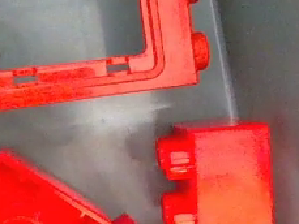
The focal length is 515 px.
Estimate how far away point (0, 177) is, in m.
0.12
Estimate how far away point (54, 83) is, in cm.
11.0
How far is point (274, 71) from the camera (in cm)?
12.4
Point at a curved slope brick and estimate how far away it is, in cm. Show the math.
Pixel: (227, 210)
Opposite edges: (165, 223), (275, 216)
Size in pixels = √((275 − 165)² + (223 − 216)²) = 110 px
Actual size ≈ 2.8 cm
Depth = focal length × actual size ÷ size in pixels = 515 × 2.8 ÷ 110 = 13.1 cm
